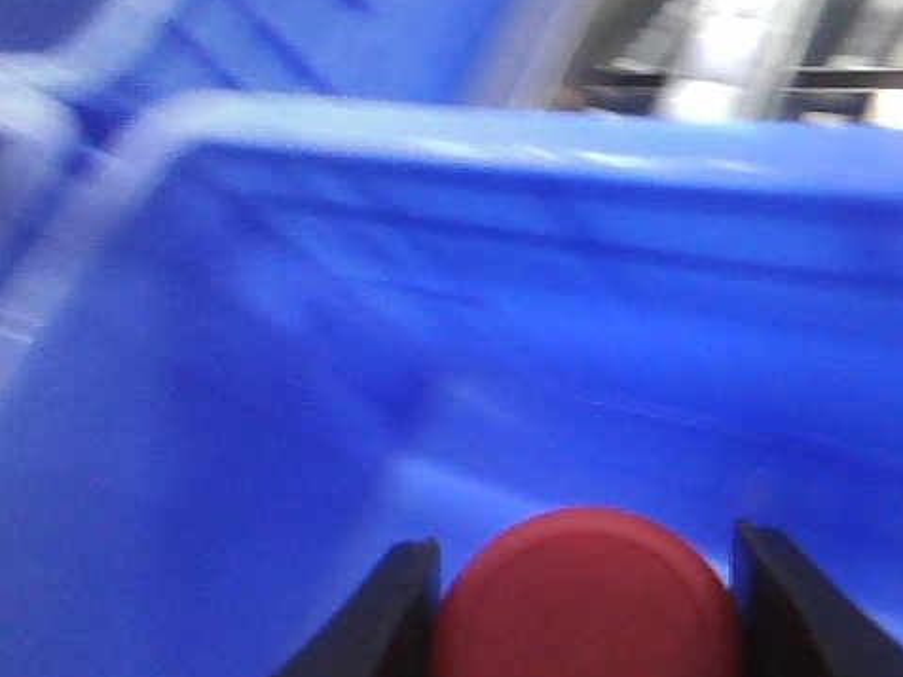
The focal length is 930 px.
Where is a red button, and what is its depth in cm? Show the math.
Position in the image: (589, 657)
Edges: (433, 667), (742, 667)
Size in pixels = 742 − 433 = 309 px
Real size ≈ 3.3 cm
Distance = focal length × real size / size in pixels = 930 × 3.3 / 309 = 9.9 cm
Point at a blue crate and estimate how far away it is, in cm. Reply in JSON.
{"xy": [329, 332], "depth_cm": 35.7}
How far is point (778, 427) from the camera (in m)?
0.33
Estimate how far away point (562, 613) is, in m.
0.10
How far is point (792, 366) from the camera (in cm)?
26.8
